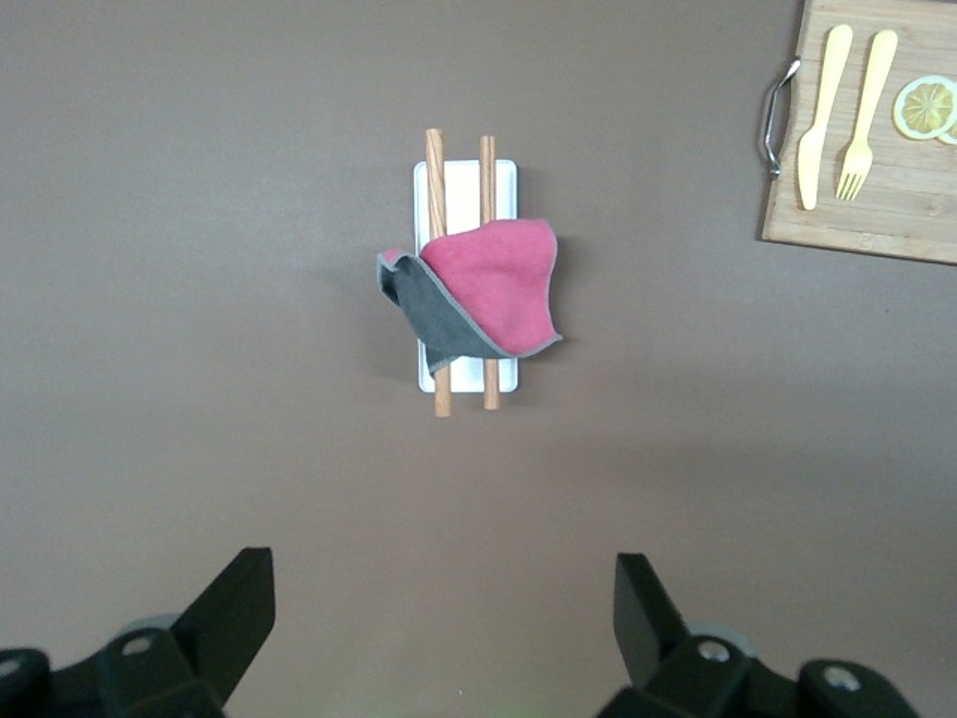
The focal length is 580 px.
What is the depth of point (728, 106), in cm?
58.7
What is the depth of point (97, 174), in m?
0.614
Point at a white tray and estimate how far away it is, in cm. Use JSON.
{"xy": [459, 171], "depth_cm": 60.0}
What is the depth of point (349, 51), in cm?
59.1
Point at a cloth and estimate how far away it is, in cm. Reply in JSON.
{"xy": [473, 292], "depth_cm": 49.9}
